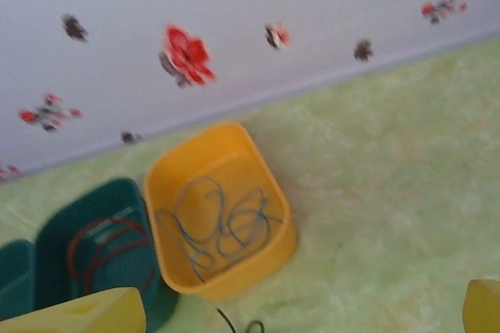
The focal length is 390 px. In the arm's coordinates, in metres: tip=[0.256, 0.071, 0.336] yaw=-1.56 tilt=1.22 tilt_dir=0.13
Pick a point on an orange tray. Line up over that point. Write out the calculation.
Orange tray: at (273, 247)
Going straight down, the gripper lands: below the image
Gap right in the image ~ -0.117 m
Gap up in the image ~ 0.177 m
Image right, in the arm's axes = (cos(yaw), sin(yaw)) = (cos(-1.56), sin(-1.56)) = (0.011, -1.000)
Image up, in the arm's axes = (-sin(yaw), cos(yaw)) = (1.000, 0.011)
Move = gap right * image right + gap up * image up = -0.117 * (0.011, -1.000) + 0.177 * (1.000, 0.011) = (0.176, 0.119) m
New position = tip + move = (0.256, 0.071) + (0.176, 0.119) = (0.432, 0.190) m
Length of the move = sqrt(0.176**2 + 0.119**2) = 0.212 m
Lined up to begin with (within 0.02 m)? 0.212 >= 0.02, so no
